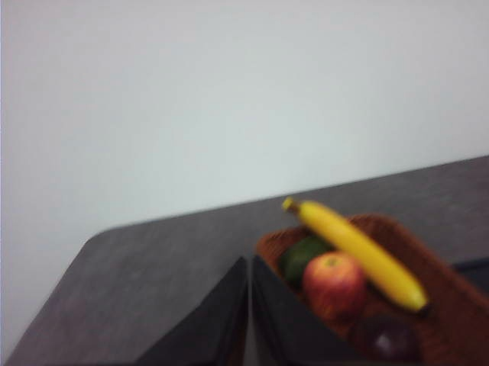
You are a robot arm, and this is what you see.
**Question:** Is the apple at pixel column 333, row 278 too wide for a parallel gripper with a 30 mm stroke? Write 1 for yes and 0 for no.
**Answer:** 1

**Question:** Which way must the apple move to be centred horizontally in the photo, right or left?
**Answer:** left

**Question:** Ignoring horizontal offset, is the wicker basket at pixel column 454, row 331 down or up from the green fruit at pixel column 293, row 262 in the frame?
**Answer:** down

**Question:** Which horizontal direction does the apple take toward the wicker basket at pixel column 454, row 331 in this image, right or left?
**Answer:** right

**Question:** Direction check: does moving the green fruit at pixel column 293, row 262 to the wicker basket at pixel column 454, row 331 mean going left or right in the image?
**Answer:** right

